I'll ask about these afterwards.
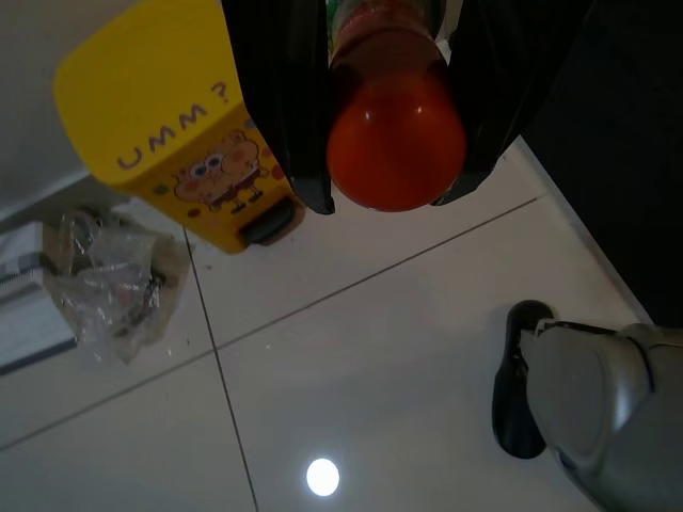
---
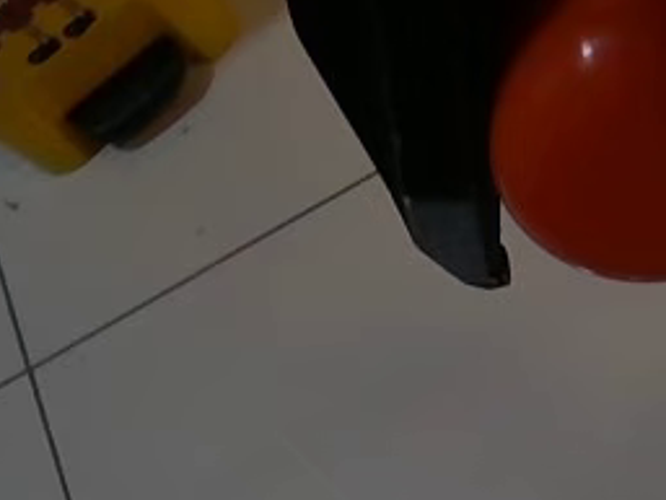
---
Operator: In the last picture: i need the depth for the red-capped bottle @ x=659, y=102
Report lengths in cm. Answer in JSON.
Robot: {"result_cm": 6.6}
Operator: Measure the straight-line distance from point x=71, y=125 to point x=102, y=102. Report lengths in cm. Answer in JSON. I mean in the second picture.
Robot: {"result_cm": 2.8}
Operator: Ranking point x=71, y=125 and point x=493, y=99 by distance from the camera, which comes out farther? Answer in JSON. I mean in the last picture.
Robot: {"result": "point x=71, y=125"}
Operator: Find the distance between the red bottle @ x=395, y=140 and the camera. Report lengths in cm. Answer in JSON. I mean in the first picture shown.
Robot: {"result_cm": 7.0}
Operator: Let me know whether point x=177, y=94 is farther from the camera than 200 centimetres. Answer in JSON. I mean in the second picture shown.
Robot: {"result": false}
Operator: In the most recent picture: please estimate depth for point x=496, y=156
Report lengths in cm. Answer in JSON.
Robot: {"result_cm": 7.3}
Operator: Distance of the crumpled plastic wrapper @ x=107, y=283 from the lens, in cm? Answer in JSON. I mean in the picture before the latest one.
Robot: {"result_cm": 54.1}
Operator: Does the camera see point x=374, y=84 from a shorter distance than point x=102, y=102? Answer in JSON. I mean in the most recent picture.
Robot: {"result": true}
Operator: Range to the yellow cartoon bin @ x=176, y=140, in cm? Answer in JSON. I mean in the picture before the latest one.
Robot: {"result_cm": 35.9}
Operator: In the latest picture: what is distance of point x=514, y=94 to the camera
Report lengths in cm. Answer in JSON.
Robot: {"result_cm": 7.0}
